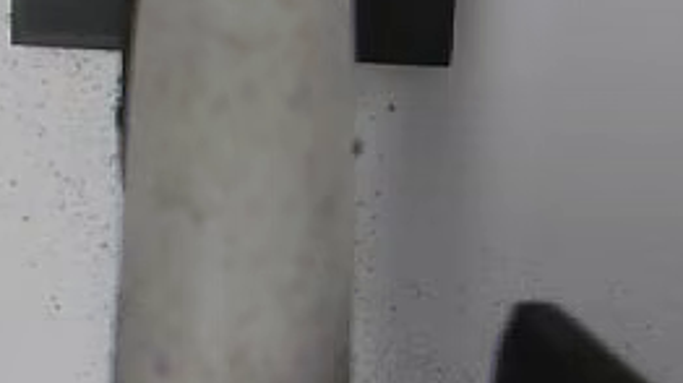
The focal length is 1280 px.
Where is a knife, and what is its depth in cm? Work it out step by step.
Location: (230, 225)
Edges: (125, 191), (349, 201)
Apparent span = √((349 - 125)² + (201 - 191)²) = 224 px
True span ≈ 1.6 cm
Distance from the camera = focal length × true span / apparent span = 1280 × 1.6 / 224 = 9.1 cm
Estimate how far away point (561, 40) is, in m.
0.229
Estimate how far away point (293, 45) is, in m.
0.088
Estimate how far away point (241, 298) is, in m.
0.088
